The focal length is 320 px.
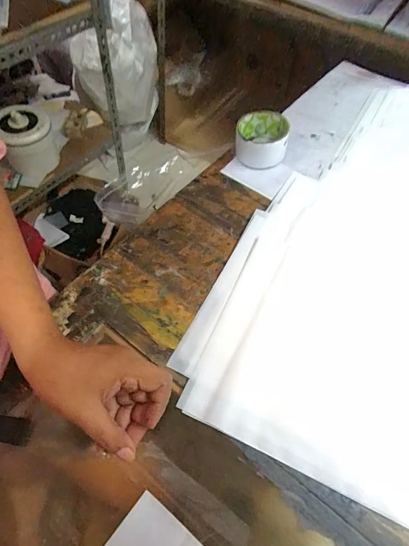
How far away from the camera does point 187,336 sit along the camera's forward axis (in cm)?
37.9

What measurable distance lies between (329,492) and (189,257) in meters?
0.30

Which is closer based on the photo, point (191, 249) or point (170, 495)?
point (170, 495)

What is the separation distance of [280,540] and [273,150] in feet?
1.60

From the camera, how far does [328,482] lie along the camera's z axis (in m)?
0.31

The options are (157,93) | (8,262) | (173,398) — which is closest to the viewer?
(8,262)

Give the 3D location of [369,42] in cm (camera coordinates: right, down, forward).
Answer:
(55.4, -77.3, 115.6)

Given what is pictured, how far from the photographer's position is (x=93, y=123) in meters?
1.22

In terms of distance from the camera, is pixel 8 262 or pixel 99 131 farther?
pixel 99 131

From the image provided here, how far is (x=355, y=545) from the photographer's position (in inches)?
11.17

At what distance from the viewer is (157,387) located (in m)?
0.29

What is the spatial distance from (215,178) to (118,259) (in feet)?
0.69

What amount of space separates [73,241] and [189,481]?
1216 mm

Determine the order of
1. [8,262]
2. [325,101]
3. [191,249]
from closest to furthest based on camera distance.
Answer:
[8,262], [191,249], [325,101]

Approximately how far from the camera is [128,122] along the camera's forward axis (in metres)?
1.57

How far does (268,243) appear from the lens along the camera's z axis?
1.510ft

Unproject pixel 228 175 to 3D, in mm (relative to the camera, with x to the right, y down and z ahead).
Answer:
(38, -156, 533)

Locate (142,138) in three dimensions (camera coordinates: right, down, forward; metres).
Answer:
(-0.322, -0.694, 1.718)

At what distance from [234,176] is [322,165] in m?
0.16

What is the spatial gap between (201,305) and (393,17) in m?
1.38

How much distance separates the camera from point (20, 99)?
125.7cm

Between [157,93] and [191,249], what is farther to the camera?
[157,93]

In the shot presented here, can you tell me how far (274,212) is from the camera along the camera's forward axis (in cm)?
49.1
